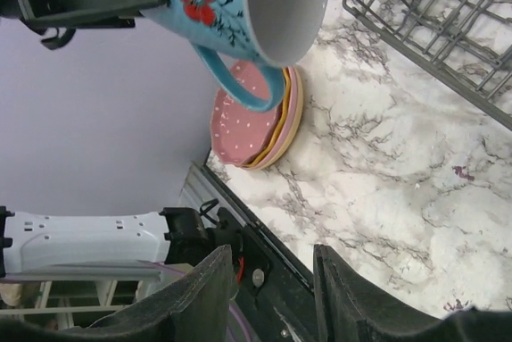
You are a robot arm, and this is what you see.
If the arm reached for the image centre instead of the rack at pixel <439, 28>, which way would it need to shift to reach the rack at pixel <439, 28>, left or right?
right
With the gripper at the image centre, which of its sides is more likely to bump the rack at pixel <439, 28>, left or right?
right
